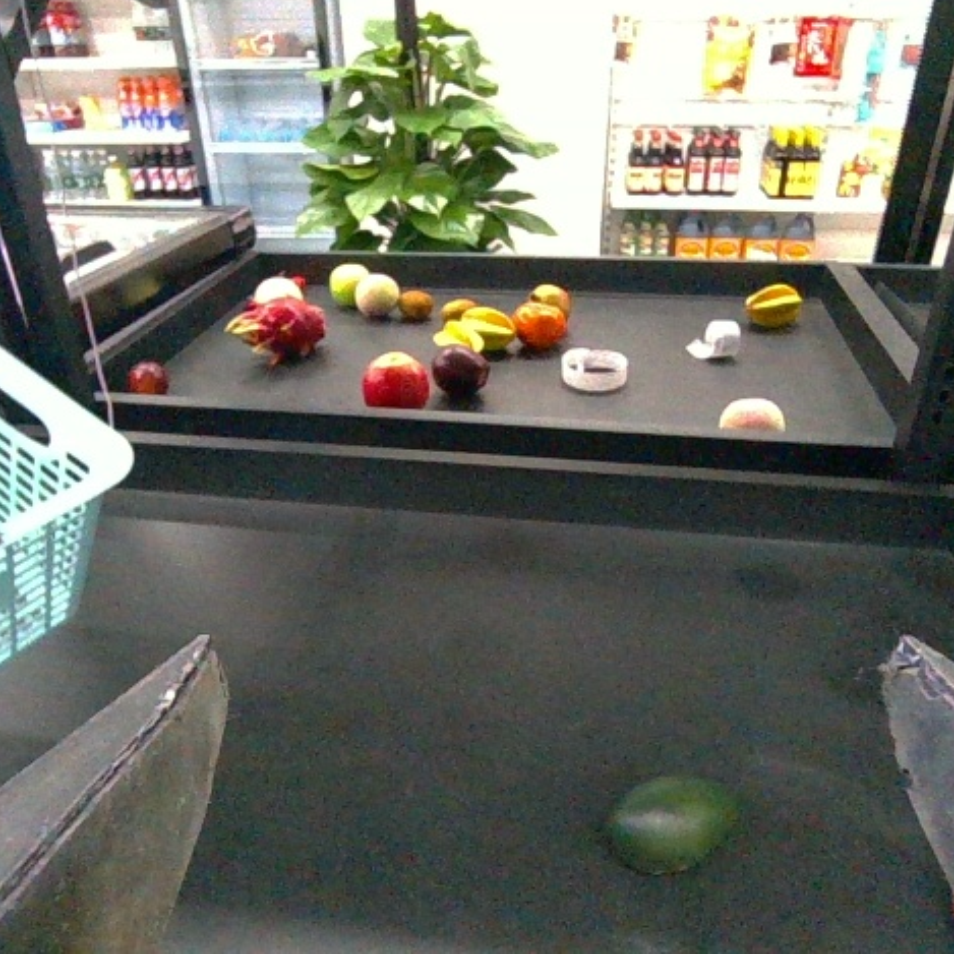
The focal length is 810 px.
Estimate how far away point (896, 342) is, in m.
1.16
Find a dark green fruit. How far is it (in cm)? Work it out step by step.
Position in the image: (674, 824)
Edge pixels: (607, 824), (735, 824)
Size in pixels = 735 - 607 = 128 px
Physical size ≈ 8.6 cm
Depth = focal length · physical size / size in pixels = 810 · 8.6 / 128 = 54.4 cm
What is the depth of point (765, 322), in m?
1.37
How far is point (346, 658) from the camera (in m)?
0.73
